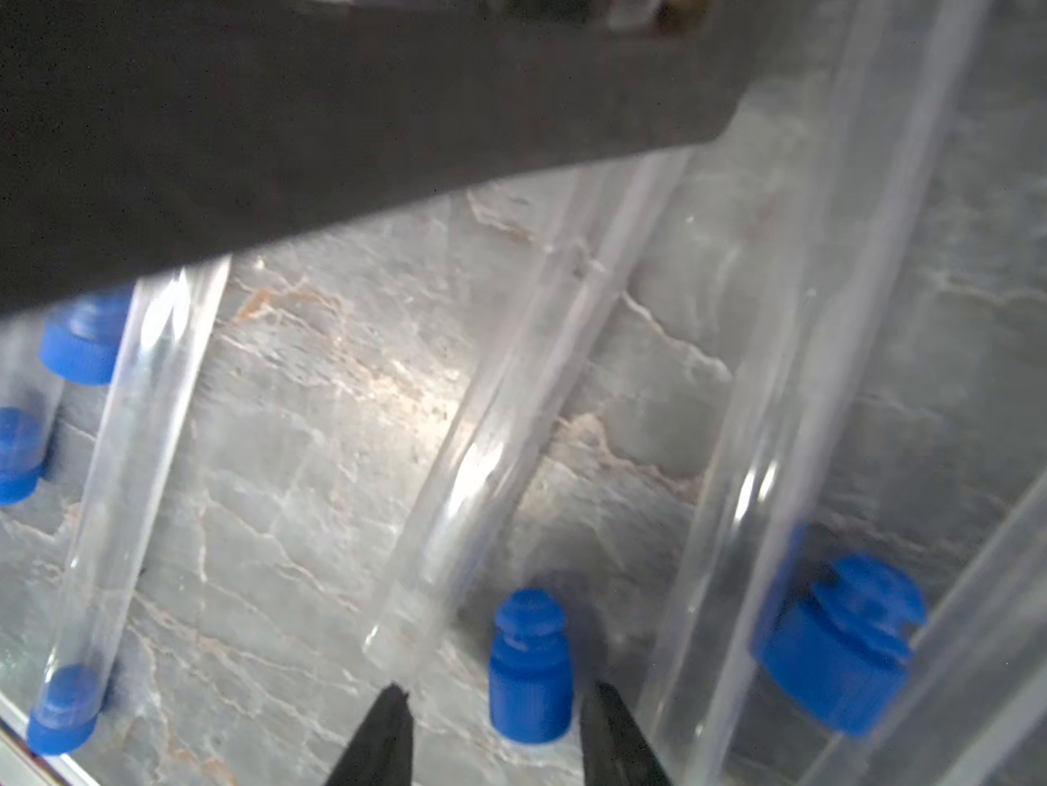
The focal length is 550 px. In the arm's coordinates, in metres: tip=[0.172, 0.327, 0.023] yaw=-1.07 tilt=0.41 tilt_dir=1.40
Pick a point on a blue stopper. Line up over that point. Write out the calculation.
Blue stopper: pixel (529, 659)
Where the gripper would land: (496, 723)
Error right in the image ≈ 0.005 m
Error up in the image ≈ 0.012 m
Image right, in the arm's axes = (cos(yaw), sin(yaw)) = (cos(-1.07), sin(-1.07)) = (0.480, -0.877)
Image up, in the arm's axes = (-sin(yaw), cos(yaw)) = (0.877, 0.480)
Move = error right × image right + error up × image up = 0.005 × (0.480, -0.877) + 0.012 × (0.877, 0.480) = (0.013, 0.001) m
Target = tip + move = (0.172, 0.327) + (0.013, 0.001) = (0.185, 0.328) m
Length of the move = √(0.013² + 0.001²) = 0.013 m
Lined up before moving (within 0.02 m)? 0.013 < 0.02, so yes
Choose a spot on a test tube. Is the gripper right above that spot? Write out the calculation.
Test tube: pixel (611, 203)
Where the gripper would land: (496, 723)
Error right in the image ≈ 0.014 m
Error up in the image ≈ 0.080 m
Image right, in the arm's axes = (cos(yaw), sin(yaw)) = (cos(-1.07), sin(-1.07)) = (0.480, -0.877)
Image up, in the arm's axes = (-sin(yaw), cos(yaw)) = (0.877, 0.480)
Move = error right × image right + error up × image up = 0.014 × (0.480, -0.877) + 0.080 × (0.877, 0.480) = (0.077, 0.026) m
Target = tip + move = (0.172, 0.327) + (0.077, 0.026) = (0.249, 0.353) m
Length of the move = √(0.077² + 0.026²) = 0.081 m
Lined up (within 0.02 m)? 0.081 ≥ 0.02, so no
